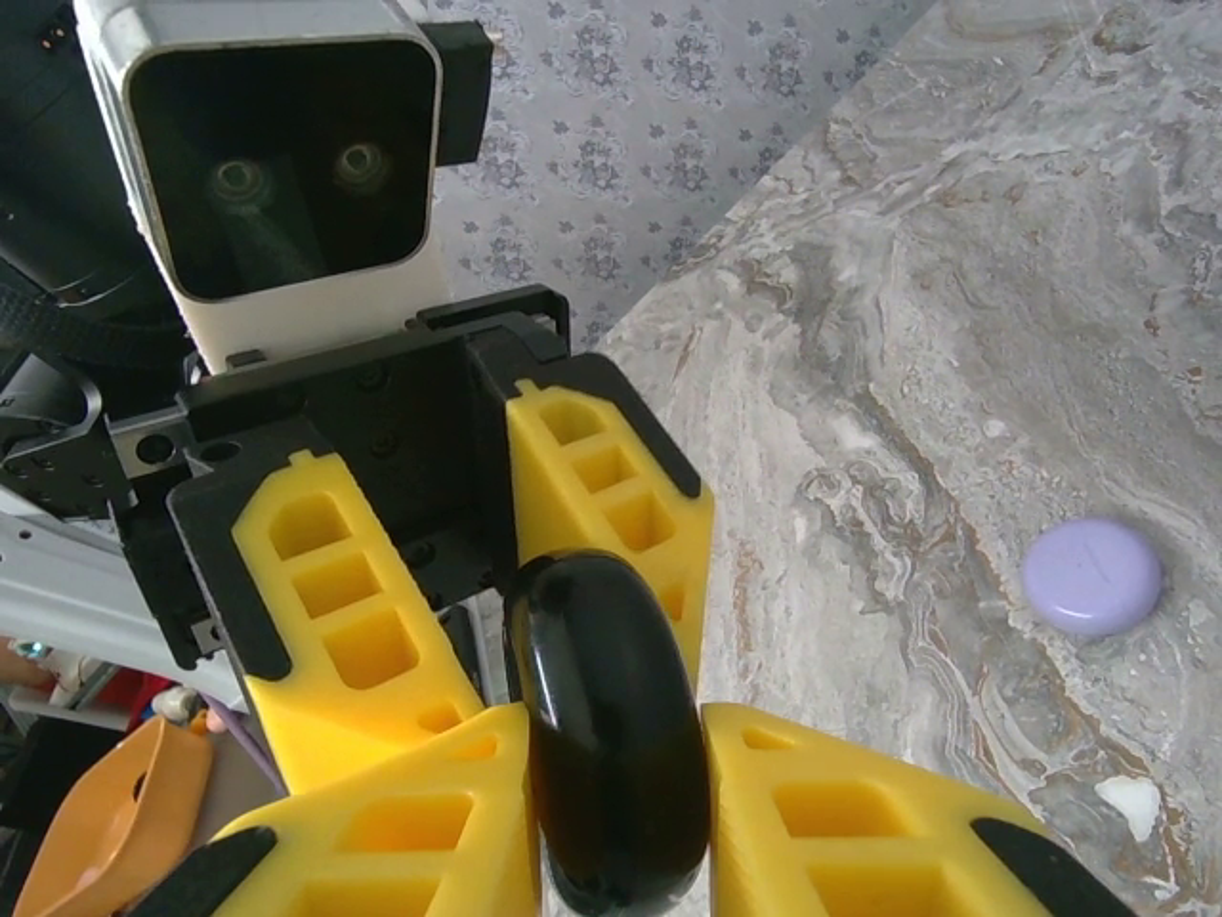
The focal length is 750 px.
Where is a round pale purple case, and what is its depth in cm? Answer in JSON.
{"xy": [1093, 575], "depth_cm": 29.6}
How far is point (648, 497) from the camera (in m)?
0.13
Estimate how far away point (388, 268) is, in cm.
14.0
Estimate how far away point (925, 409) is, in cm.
41.5
